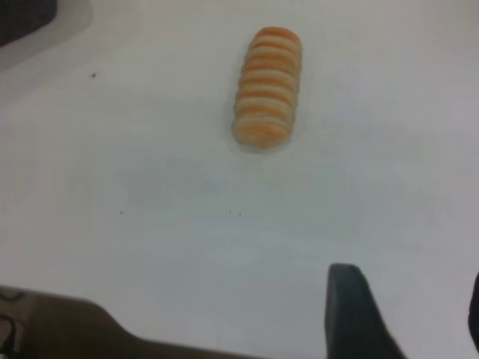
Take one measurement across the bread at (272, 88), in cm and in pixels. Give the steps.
Actual span ≈ 6.3 cm
Endpoints: (238, 83), (298, 92)
Apparent span = sqrt((298 - 238)^2 + (92 - 83)^2) = 61 px
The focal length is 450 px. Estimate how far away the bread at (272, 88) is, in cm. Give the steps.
Distance from the camera = focal length * actual span / apparent span = 450 * 6.3 / 61 = 46.5 cm
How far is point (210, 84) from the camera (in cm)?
51.5
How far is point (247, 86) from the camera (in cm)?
47.2
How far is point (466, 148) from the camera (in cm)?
48.3
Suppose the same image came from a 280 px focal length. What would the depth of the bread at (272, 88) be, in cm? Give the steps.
Distance from the camera = focal length * actual span / apparent span = 280 * 6.3 / 61 = 28.9 cm
